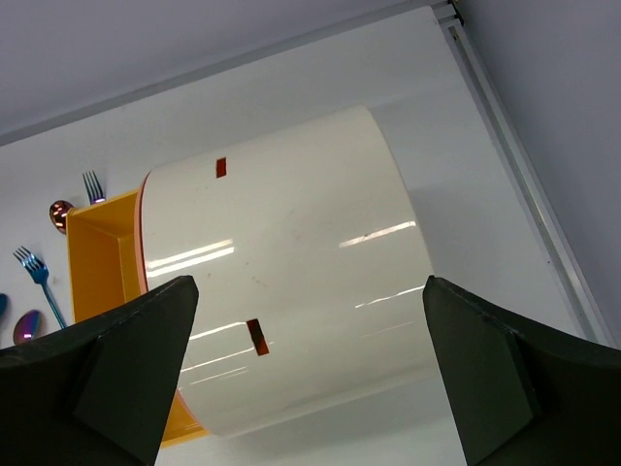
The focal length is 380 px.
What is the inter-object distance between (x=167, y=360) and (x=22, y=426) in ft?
0.20

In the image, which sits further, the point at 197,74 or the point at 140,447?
the point at 197,74

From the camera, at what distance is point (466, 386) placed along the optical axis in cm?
10.8

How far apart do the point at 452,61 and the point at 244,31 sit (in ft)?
0.99

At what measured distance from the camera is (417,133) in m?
0.49

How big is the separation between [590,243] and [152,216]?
451 mm

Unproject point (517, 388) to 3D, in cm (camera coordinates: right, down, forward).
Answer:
(4.5, 3.3, 8.0)

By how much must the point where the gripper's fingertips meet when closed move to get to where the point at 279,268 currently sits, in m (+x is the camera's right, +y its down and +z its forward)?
(-0.015, 0.000, 0.069)

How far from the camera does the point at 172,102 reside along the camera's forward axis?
0.58 m

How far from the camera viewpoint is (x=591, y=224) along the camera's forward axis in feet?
1.36

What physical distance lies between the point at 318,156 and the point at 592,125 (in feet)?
1.04

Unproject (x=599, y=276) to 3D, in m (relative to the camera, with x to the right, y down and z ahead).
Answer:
(0.326, 0.050, 0.422)

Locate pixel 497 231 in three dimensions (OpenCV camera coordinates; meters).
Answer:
(0.221, 0.000, 0.442)

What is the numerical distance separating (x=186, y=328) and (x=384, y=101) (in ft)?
1.50

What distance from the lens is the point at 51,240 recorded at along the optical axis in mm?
548

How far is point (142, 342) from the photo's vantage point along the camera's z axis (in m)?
0.10

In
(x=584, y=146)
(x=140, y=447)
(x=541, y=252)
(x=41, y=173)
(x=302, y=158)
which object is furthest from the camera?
(x=41, y=173)

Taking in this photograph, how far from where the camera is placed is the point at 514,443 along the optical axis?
8.2cm

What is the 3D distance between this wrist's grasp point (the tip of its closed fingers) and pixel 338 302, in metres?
0.07

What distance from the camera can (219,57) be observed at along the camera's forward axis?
586 mm

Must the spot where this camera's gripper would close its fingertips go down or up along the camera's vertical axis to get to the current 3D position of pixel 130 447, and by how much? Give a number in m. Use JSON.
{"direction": "down", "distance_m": 0.034}

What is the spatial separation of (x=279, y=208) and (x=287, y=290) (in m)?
0.05

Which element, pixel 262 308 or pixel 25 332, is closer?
pixel 262 308

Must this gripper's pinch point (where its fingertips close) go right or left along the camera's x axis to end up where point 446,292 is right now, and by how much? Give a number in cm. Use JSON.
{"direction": "right", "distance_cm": 4.5}

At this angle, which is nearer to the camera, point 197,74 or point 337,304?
point 337,304

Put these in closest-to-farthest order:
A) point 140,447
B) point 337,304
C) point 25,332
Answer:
point 140,447, point 337,304, point 25,332

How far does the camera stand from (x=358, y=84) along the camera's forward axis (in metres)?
0.53
